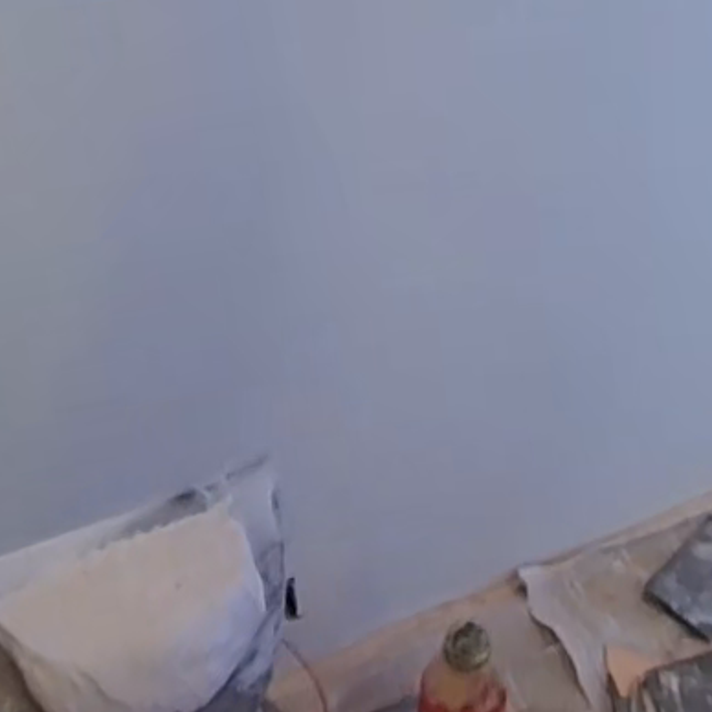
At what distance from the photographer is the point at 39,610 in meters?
0.40

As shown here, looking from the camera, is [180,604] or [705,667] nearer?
[180,604]

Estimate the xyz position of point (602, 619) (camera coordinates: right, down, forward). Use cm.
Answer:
(20.7, 22.1, 86.7)

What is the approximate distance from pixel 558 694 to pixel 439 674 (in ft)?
0.61

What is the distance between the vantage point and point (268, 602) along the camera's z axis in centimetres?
45.1

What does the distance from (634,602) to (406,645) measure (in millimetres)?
202

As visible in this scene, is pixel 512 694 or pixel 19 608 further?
pixel 512 694

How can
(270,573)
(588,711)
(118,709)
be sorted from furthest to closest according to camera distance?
1. (588,711)
2. (270,573)
3. (118,709)

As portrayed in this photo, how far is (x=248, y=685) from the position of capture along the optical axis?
44.1 cm

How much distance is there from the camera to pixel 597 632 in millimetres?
849

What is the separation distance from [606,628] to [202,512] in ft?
1.75

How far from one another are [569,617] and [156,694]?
1.767ft

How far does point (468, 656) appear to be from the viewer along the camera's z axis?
26.15 inches

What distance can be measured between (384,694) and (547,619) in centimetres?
14.9

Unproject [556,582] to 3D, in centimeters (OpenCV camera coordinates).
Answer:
(17.1, 19.4, 88.2)

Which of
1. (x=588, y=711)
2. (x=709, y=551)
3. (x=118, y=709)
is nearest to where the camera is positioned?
(x=118, y=709)

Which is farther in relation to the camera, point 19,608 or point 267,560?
point 267,560

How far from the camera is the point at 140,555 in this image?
0.42 m

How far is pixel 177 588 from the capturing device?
16.10 inches

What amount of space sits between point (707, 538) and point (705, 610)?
7.5 centimetres

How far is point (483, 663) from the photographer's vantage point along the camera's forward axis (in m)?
0.67

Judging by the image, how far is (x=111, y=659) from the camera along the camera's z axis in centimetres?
38.3

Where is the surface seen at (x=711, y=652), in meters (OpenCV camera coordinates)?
(0.289, 0.242, 0.837)
